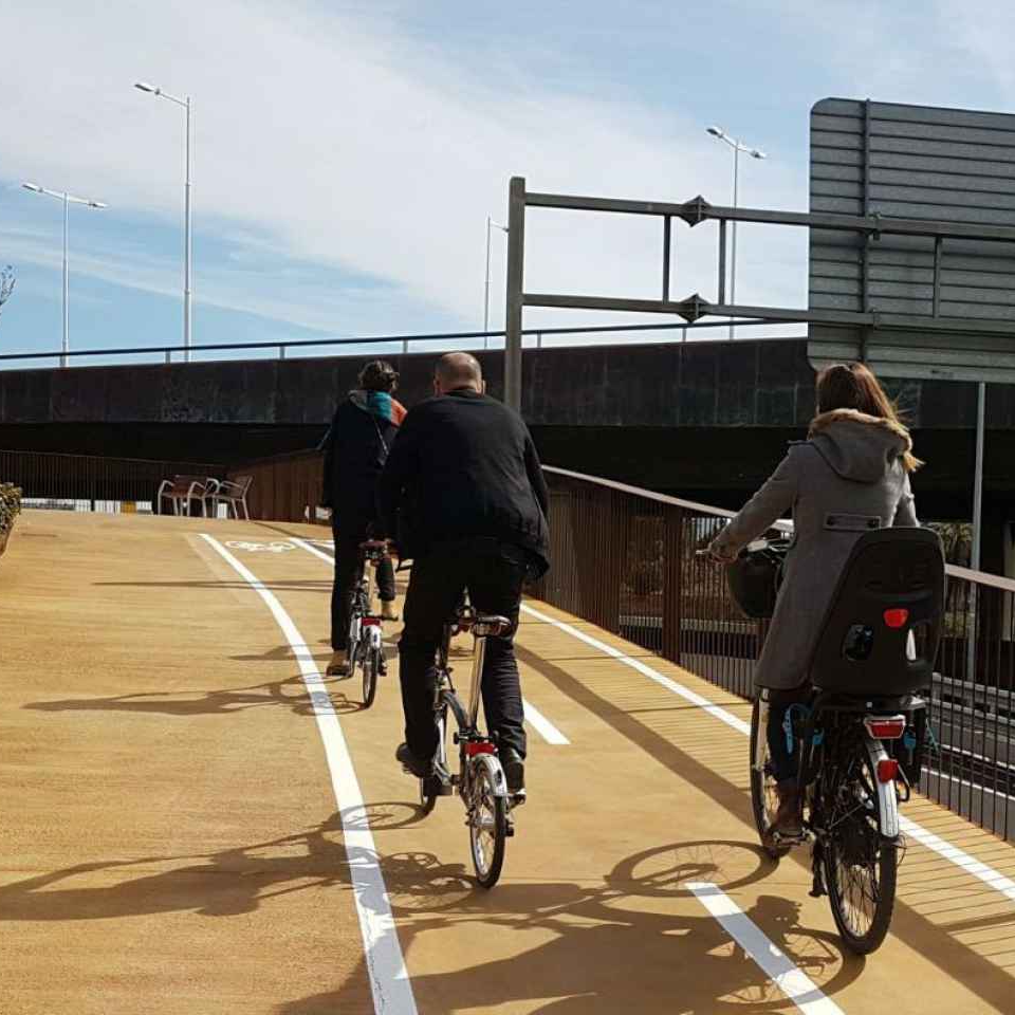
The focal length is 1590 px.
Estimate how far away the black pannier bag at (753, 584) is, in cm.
623.0
